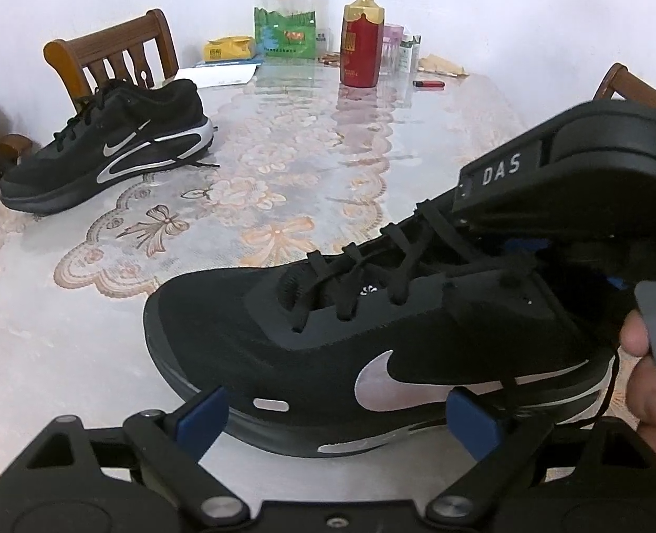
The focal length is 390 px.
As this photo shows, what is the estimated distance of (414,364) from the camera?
0.564 ft

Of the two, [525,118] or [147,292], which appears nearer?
[147,292]

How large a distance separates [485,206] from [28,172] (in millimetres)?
490

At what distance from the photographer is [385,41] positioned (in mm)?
829

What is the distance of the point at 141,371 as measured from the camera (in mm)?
244

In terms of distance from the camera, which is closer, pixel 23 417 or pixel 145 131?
pixel 23 417

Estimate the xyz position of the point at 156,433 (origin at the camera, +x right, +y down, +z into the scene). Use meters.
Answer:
(-0.041, 0.039, 0.080)

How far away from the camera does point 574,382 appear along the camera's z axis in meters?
0.173

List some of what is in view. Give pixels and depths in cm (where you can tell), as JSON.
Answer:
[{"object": "wooden chair", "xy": [118, 53], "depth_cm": 73.9}, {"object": "lace-patterned table", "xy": [66, 339]}, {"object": "red bottle", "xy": [361, 40], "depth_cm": 69.1}]

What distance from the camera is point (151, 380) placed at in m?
0.240

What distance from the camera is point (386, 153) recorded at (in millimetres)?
514

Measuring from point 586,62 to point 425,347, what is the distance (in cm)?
125.1

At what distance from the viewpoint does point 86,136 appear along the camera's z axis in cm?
38.1

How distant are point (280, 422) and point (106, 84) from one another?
45.0 cm

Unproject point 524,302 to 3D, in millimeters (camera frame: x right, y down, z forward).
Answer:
(84, 14, 152)

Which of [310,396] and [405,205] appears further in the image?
[405,205]

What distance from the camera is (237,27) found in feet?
3.326

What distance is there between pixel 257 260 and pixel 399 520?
295mm
